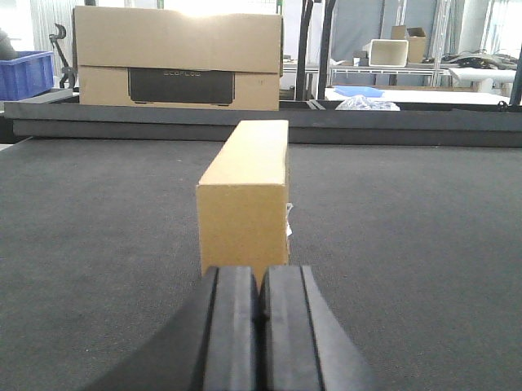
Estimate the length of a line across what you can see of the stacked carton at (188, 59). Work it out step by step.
Actual size ~ 47.8 cm
Edges: (76, 55), (281, 63)
Size in the image = sqrt((281 - 76)**2 + (63 - 55)**2) = 205 px
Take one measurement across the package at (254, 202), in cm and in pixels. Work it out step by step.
Actual size ~ 5.7 cm
Edges: (196, 202), (287, 202)
Size in the image = 287 - 196 = 91 px
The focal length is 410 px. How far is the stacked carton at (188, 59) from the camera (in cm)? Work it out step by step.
Distance from the camera = focal length * actual size / size in the image = 410 * 47.8 / 205 = 95.6 cm
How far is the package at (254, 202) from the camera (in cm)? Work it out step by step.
Distance from the camera = focal length * actual size / size in the image = 410 * 5.7 / 91 = 25.7 cm
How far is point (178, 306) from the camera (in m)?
0.38
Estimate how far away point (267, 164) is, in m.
0.29
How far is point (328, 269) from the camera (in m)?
0.45
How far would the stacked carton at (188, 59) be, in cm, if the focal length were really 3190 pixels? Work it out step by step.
Distance from the camera = focal length * actual size / size in the image = 3190 * 47.8 / 205 = 743.8 cm
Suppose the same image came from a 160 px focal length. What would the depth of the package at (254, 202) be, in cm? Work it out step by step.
Distance from the camera = focal length * actual size / size in the image = 160 * 5.7 / 91 = 10.0 cm
